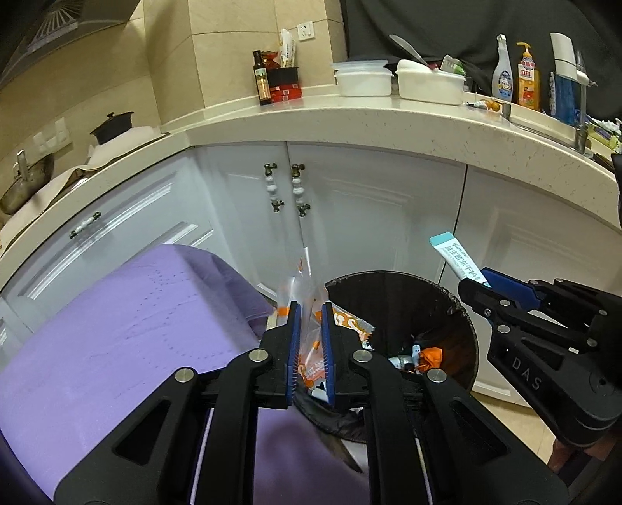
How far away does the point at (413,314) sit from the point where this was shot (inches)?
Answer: 15.1
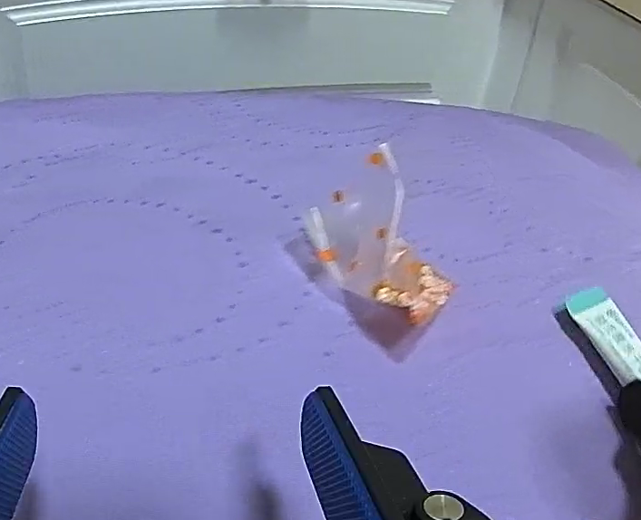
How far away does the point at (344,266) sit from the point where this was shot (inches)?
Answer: 8.3
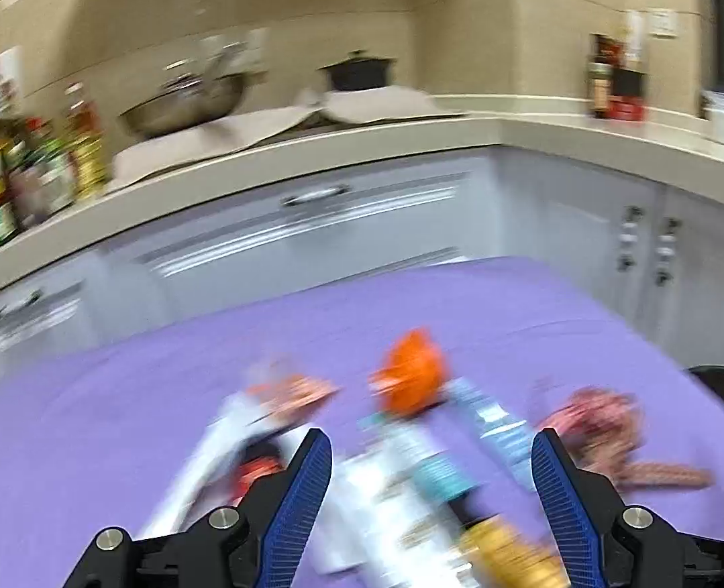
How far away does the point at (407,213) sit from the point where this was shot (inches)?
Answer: 32.4
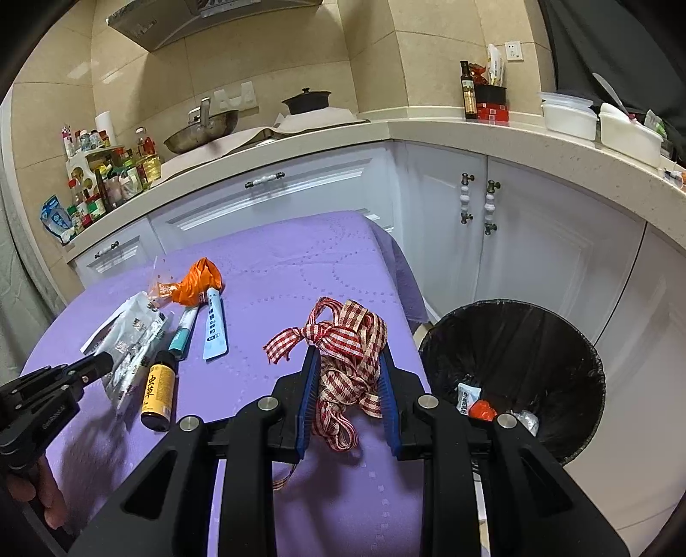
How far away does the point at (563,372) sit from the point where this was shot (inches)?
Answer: 11.3
